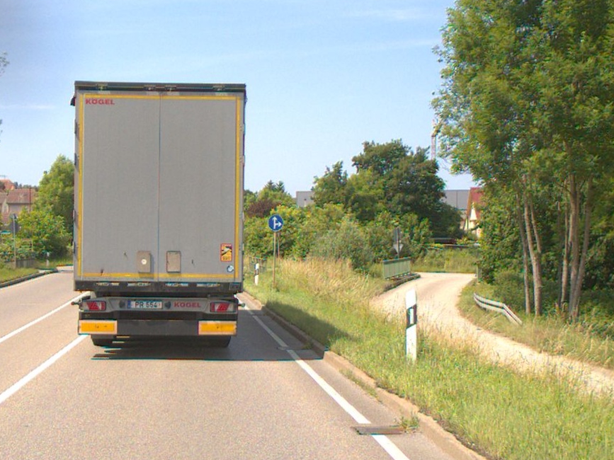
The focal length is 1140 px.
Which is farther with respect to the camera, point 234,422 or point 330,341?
point 330,341

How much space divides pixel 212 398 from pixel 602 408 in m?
4.18

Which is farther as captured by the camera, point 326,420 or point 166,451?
point 326,420

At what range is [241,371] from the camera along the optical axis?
15.9 meters

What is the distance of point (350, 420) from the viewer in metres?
11.0

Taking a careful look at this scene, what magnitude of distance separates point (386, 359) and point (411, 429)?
13.6 feet

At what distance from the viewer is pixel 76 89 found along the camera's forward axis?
53.5ft

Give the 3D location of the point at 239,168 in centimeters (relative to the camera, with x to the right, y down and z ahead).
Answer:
(-99, -86, 1662)

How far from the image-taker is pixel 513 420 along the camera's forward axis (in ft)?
29.7

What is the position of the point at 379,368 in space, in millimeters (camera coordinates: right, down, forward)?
(874, 1597, 13928)

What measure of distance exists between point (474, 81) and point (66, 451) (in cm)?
2707

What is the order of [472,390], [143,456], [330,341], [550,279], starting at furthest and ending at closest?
[550,279] → [330,341] → [472,390] → [143,456]

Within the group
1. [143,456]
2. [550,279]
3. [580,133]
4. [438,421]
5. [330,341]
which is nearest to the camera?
[143,456]

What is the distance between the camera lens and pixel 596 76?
34047 mm

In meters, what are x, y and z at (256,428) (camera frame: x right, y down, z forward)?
(-0.47, 1.74, 10.46)

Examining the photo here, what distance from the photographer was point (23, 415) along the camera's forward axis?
1100 cm

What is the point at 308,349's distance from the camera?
19530mm

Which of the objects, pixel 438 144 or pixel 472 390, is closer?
pixel 472 390

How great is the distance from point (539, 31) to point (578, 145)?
3447mm

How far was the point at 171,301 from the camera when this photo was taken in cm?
1970

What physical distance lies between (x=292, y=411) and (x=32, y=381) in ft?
13.6

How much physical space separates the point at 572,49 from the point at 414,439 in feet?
85.0

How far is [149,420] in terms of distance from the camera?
10728mm
